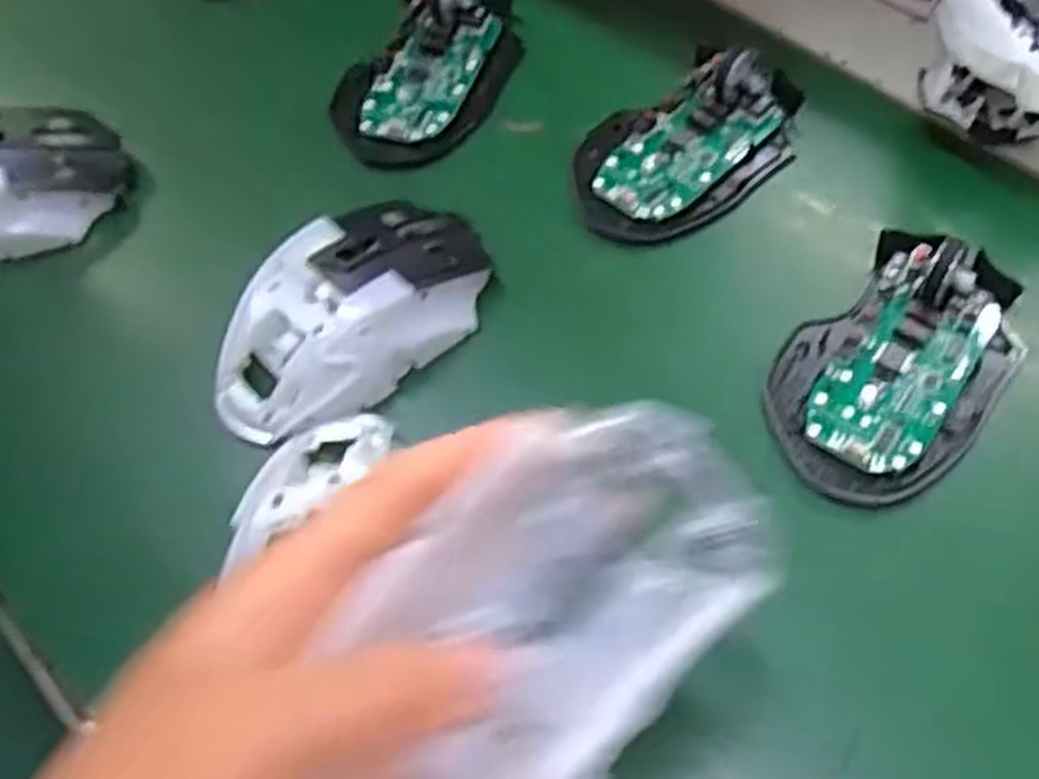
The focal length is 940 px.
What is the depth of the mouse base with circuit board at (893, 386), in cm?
33.9
